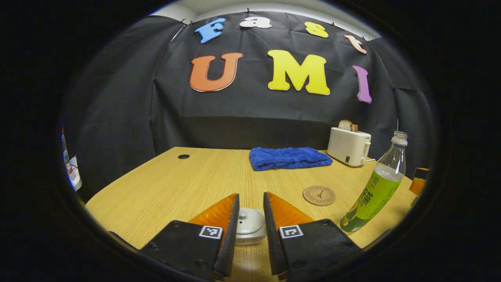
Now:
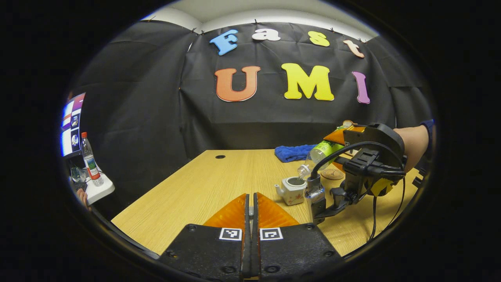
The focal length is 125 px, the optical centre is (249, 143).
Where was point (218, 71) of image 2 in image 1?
[195, 59]
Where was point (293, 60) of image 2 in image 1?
[283, 47]
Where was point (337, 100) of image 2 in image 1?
[333, 95]
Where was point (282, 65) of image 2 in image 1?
[269, 52]
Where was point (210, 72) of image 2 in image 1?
[187, 60]
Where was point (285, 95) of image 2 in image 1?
[269, 85]
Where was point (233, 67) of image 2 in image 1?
[213, 54]
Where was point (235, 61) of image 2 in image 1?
[216, 49]
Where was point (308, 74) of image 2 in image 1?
[300, 63]
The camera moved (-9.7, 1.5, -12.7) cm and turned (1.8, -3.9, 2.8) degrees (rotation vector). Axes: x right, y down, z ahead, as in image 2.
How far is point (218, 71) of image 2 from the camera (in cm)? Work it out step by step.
Same point in image 1: (195, 59)
Lens distortion: too large to triangulate
Estimated depth ≈ 70.9 cm
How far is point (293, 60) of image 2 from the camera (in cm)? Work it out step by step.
Same point in image 1: (283, 47)
Lens distortion: too large to triangulate
Estimated depth ≈ 63.5 cm
